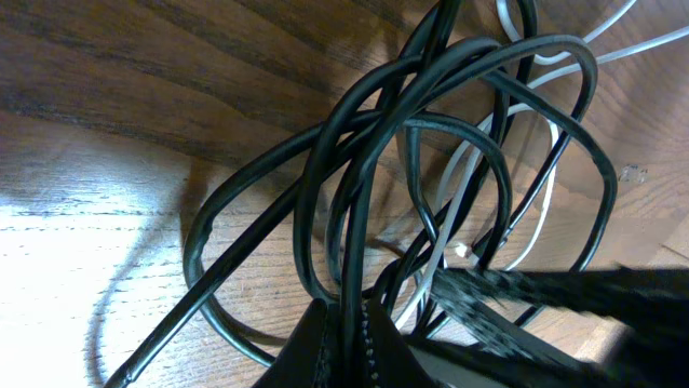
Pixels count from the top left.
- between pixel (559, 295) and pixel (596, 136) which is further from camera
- It would be pixel (596, 136).
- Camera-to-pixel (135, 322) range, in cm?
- Its depth is about 10.3 centimeters.
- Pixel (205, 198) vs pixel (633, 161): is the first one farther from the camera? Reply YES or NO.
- NO.
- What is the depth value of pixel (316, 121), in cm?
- 10.3 centimeters, roughly.
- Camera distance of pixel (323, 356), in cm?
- That's 7.1 centimeters.
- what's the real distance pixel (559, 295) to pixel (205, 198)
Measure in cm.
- About 11.2 centimeters.
